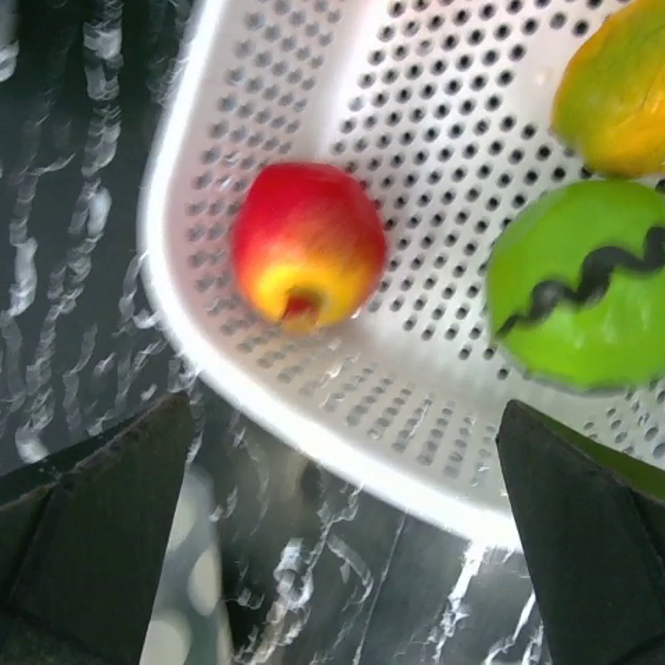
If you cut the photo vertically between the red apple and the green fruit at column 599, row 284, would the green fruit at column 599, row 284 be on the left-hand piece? No.
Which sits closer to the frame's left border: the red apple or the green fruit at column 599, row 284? The red apple.
